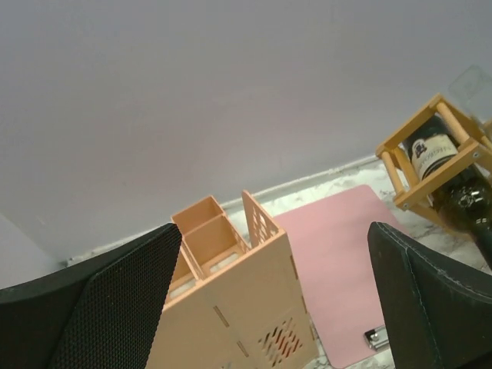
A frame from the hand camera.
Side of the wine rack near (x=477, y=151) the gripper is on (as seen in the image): left
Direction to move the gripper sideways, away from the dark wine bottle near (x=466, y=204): left.
